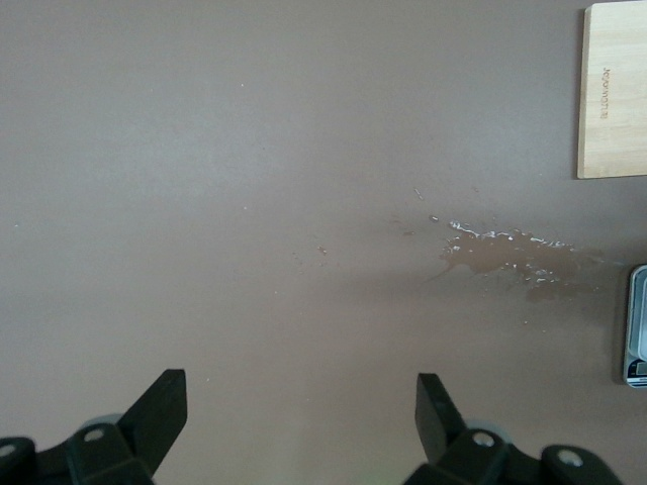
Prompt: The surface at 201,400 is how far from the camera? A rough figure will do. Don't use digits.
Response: Sixty-four centimetres

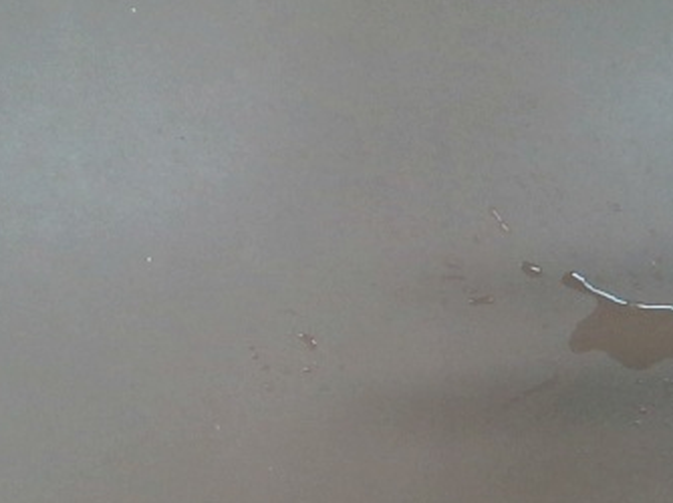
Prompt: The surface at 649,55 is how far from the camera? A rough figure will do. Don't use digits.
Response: Fifty-eight centimetres

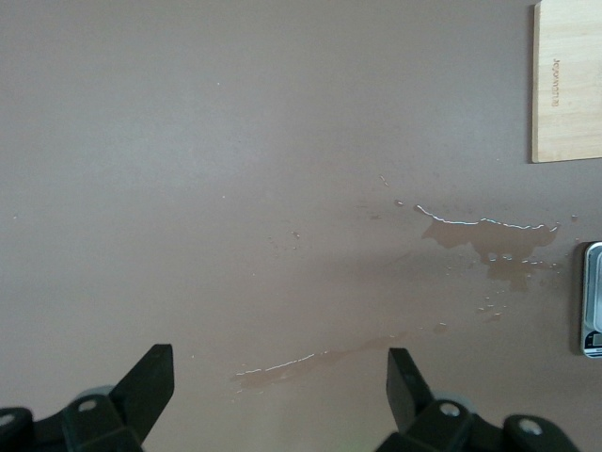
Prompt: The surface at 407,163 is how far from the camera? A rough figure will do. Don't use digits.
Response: Fifty-nine centimetres

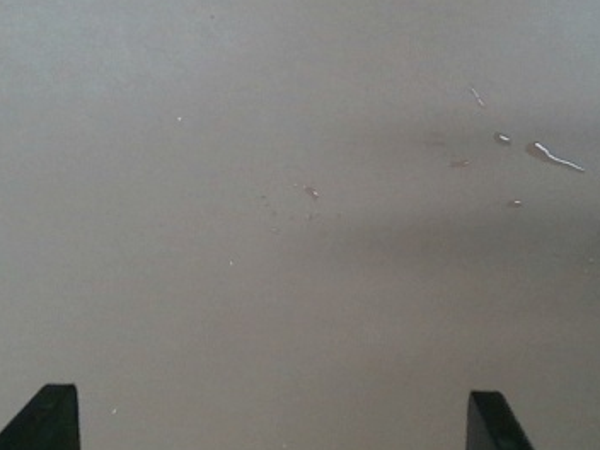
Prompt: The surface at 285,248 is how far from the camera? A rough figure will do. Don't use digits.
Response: Sixty-one centimetres

